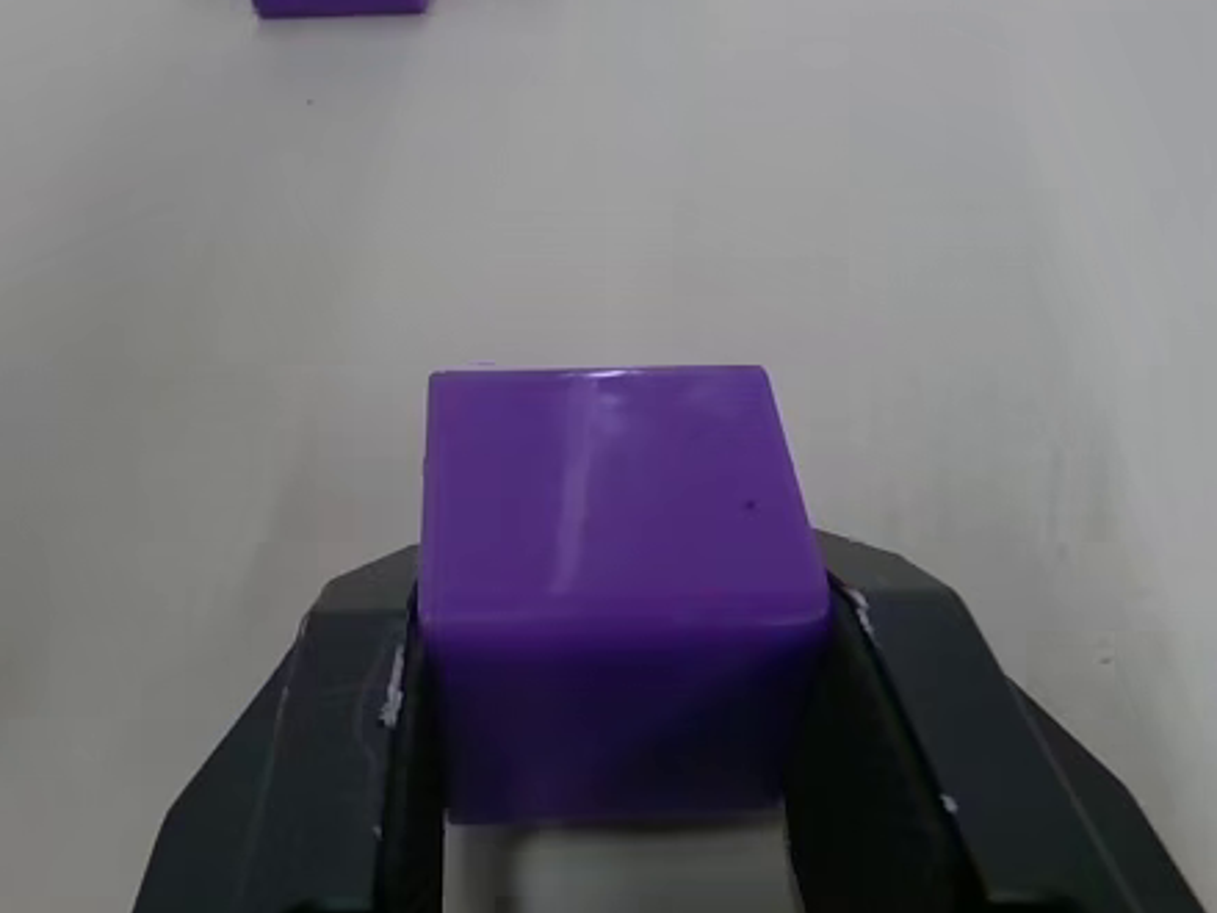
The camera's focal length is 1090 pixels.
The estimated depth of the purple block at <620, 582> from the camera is 3.1 in.
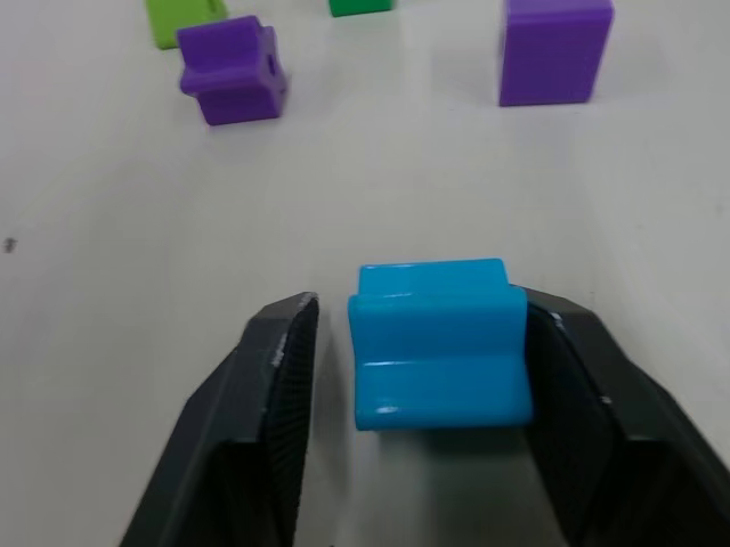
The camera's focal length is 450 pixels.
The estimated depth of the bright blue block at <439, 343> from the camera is 3.2 in.
